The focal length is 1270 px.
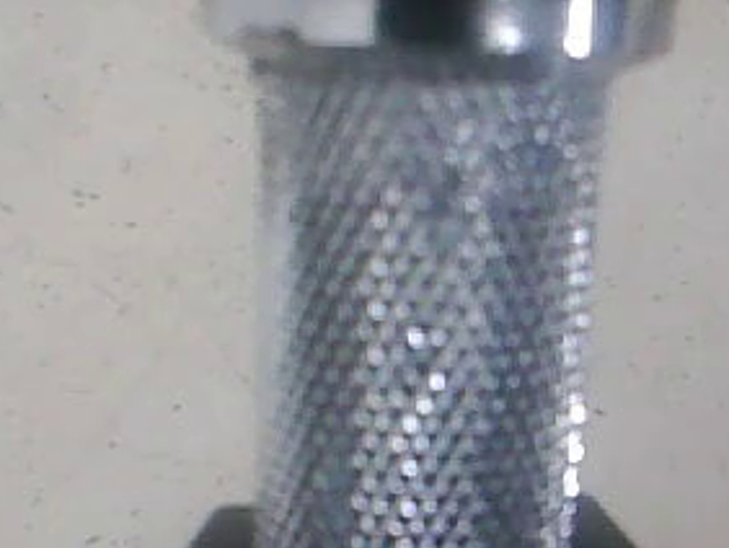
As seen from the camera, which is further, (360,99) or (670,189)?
(670,189)

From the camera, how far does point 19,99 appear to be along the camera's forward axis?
0.259 m

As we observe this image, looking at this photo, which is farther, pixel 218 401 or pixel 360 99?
pixel 218 401

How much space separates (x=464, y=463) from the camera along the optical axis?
0.301 feet

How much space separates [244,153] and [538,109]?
15.4 cm

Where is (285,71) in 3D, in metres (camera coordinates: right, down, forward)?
(-0.006, -0.014, 0.090)

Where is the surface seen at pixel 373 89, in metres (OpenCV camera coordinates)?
(0.001, -0.013, 0.088)

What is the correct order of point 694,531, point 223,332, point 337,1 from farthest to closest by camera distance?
1. point 223,332
2. point 694,531
3. point 337,1

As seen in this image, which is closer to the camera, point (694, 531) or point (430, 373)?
point (430, 373)

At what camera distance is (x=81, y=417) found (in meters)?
0.230

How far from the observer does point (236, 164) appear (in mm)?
238

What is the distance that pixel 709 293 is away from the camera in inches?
8.01

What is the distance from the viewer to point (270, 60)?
9.1 cm

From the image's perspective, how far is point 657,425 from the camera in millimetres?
199

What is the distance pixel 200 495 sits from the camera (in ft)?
0.715

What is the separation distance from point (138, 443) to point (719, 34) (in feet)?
0.403

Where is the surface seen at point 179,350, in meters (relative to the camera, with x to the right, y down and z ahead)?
(-0.033, 0.014, 0.228)

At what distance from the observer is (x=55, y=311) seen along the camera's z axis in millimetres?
239

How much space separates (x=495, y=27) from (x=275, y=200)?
0.021 meters

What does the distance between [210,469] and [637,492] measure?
0.073 meters

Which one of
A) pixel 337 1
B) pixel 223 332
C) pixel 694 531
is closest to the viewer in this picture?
pixel 337 1

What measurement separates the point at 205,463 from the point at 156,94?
7.5 cm
